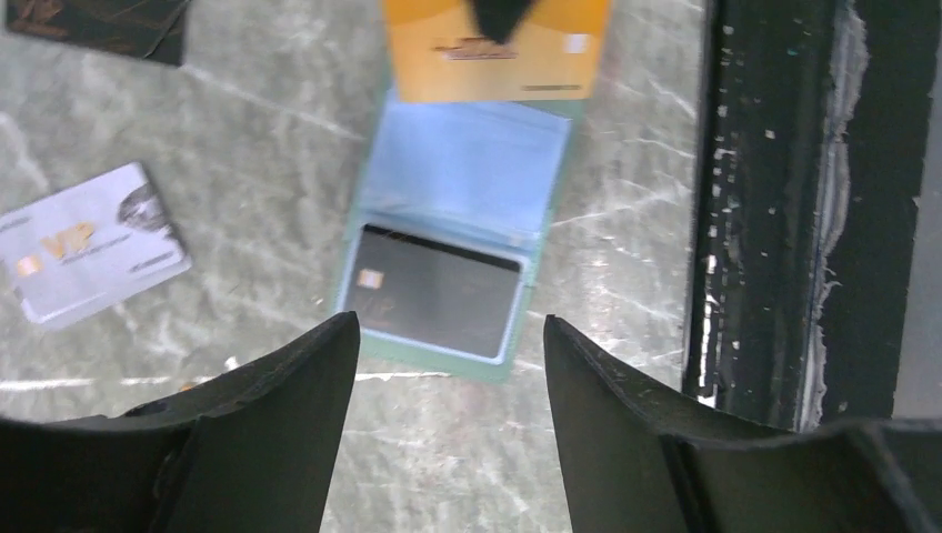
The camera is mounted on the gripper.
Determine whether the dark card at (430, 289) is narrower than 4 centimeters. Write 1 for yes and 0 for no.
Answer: 0
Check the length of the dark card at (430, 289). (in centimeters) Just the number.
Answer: 8.8
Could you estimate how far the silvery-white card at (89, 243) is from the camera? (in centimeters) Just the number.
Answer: 24.5
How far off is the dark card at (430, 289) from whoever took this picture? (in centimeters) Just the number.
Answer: 25.6
